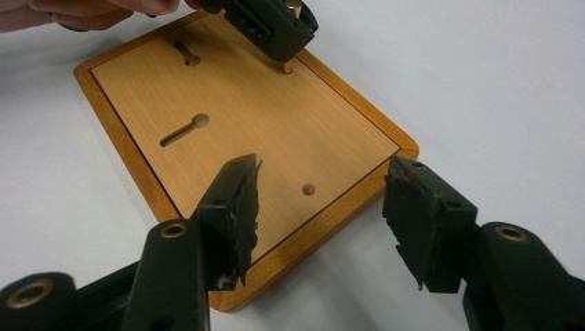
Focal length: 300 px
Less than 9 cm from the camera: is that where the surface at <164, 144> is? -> No
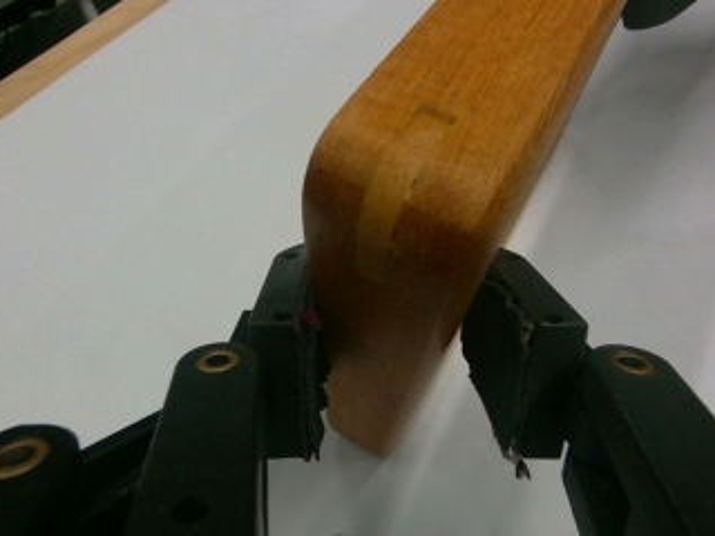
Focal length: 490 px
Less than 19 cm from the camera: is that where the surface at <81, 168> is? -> No
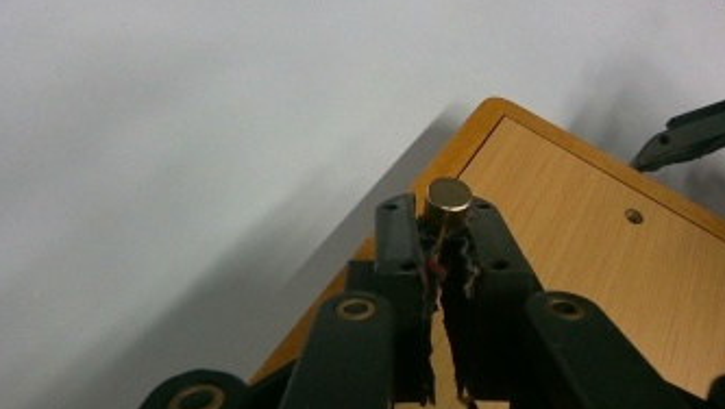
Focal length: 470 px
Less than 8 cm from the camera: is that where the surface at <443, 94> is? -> No
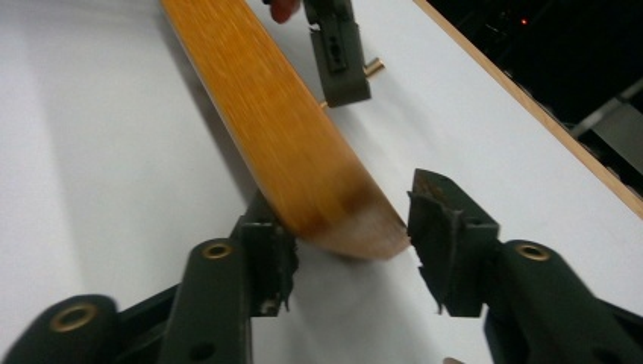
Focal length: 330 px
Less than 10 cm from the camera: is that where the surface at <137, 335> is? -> Yes
